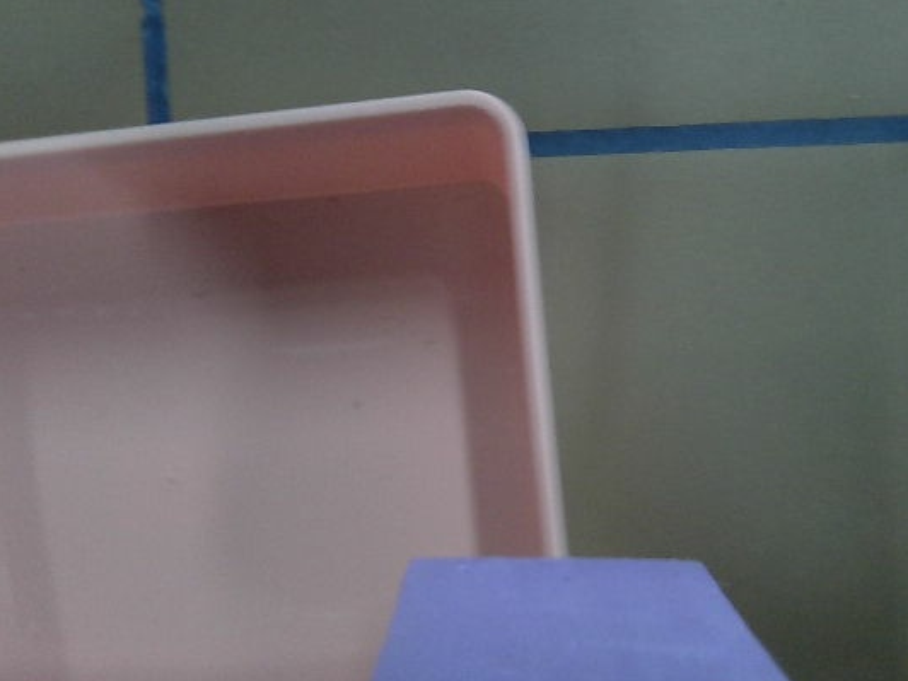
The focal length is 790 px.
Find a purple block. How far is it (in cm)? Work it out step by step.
Pixel: (497, 639)
Endpoints: (388, 640), (756, 640)
Apparent size = 756 - 388 = 368 px
Actual size ≈ 5.4 cm
Depth = focal length × actual size / apparent size = 790 × 5.4 / 368 = 11.6 cm
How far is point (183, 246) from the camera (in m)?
0.325
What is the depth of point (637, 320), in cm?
31.1
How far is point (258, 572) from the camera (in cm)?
32.8
